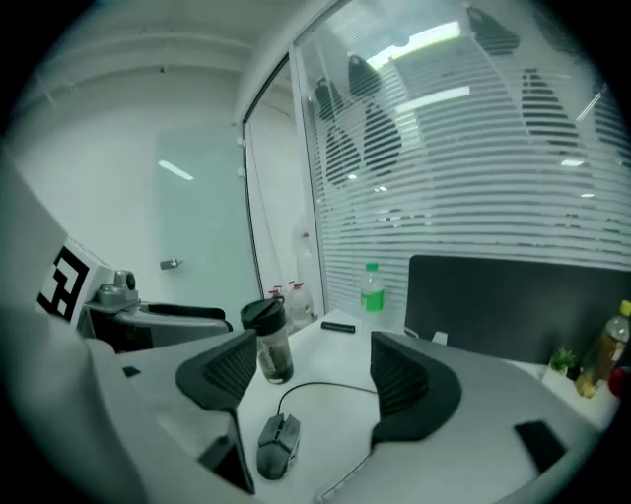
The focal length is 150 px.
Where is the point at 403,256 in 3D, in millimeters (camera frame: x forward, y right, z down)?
(394, 253, 0)

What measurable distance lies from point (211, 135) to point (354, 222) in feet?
4.95

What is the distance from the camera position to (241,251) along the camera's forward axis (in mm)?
1238

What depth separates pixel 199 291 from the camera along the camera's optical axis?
41.04 inches

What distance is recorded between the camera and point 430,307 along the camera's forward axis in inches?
11.93

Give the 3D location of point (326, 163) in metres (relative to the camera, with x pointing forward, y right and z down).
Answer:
(0.554, 0.043, -0.382)

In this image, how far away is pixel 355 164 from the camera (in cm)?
46.7

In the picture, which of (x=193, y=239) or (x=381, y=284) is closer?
(x=381, y=284)

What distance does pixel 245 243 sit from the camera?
1258 millimetres

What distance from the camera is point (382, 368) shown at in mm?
68

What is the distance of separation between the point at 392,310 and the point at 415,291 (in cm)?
11.8

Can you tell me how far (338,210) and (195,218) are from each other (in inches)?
45.32

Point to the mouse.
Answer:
[277,443]

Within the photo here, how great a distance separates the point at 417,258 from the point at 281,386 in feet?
1.44

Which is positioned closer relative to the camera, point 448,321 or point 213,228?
point 448,321

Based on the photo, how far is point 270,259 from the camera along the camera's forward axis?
1.66 metres

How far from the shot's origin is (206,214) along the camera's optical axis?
1034 millimetres

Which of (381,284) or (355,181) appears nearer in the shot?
(381,284)
